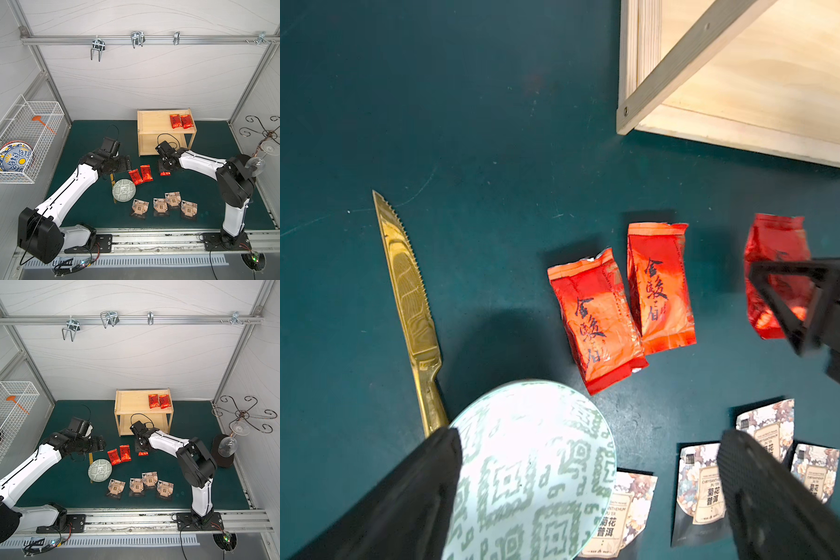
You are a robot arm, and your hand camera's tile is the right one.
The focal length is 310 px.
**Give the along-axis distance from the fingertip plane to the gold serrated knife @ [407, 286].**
5.0 inches

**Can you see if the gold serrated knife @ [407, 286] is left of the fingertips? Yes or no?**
yes

